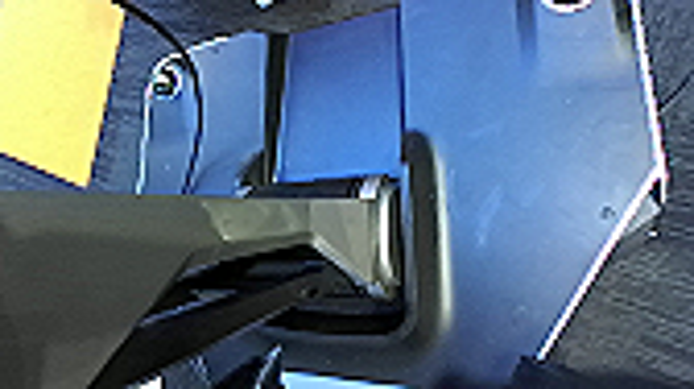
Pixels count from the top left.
- the surface at 539,324 distance from viewpoint (m): 0.344
- viewer distance to the surface at 435,146 (m): 0.402
- nearer to lens (the surface at 406,246 / the surface at 39,208): surface at 39,208
